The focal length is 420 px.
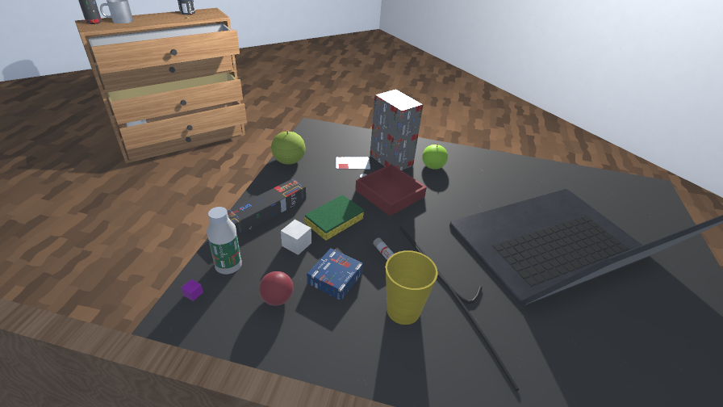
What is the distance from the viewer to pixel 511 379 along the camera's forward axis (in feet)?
2.03

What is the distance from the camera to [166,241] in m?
1.75

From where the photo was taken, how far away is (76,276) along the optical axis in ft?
5.19

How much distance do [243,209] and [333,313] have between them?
0.30 meters

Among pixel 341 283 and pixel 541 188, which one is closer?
pixel 341 283

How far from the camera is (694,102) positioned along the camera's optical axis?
2221mm

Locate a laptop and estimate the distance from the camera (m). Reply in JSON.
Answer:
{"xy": [554, 244], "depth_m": 0.847}

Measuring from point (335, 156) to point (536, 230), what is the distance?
0.52 m

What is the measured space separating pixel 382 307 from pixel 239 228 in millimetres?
326

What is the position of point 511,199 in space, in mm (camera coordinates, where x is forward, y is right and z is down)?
(978, 355, -9)

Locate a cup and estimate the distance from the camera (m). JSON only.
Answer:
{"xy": [411, 276], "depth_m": 0.703}

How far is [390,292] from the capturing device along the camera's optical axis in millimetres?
650

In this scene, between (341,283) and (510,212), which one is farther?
(510,212)

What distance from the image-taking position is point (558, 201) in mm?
964

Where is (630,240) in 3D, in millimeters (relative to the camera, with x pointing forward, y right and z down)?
(872, 565, 77)

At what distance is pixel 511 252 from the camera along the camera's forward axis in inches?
32.34

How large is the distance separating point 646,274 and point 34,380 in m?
0.95

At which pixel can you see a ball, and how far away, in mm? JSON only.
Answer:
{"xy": [276, 288], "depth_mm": 671}

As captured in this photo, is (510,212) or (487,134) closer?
(510,212)

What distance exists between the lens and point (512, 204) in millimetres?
944
